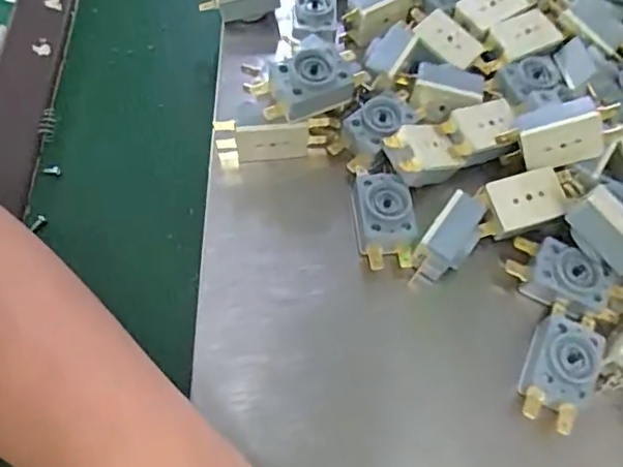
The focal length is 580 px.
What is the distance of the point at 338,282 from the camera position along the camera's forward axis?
0.284m

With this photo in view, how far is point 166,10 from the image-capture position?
14.77 inches

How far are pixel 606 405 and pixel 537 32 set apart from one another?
212 millimetres

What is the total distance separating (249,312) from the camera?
0.273m

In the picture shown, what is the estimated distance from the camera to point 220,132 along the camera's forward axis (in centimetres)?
30.0

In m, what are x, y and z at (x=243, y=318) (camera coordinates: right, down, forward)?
(-0.032, 0.040, 0.272)

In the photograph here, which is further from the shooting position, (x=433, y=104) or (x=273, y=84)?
(x=433, y=104)

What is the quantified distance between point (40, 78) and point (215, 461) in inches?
11.38

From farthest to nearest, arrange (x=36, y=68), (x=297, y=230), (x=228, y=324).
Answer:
(x=36, y=68), (x=297, y=230), (x=228, y=324)

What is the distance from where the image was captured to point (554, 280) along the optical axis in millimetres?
275

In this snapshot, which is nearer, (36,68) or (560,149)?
(560,149)

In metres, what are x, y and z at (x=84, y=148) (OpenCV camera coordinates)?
(-0.135, -0.051, 0.343)

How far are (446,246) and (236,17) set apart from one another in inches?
7.66

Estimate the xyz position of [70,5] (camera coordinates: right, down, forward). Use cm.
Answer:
(-16.1, -15.2, 38.4)

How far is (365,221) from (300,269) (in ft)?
0.132

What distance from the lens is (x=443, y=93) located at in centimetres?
31.6

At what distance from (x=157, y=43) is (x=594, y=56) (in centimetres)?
26.4

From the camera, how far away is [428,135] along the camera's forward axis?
296mm

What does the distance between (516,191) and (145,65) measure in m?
0.242

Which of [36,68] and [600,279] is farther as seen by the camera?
[36,68]

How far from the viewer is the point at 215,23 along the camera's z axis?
1.165 feet

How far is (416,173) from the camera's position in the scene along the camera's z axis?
28.2 cm

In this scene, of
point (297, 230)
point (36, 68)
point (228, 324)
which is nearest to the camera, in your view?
point (228, 324)
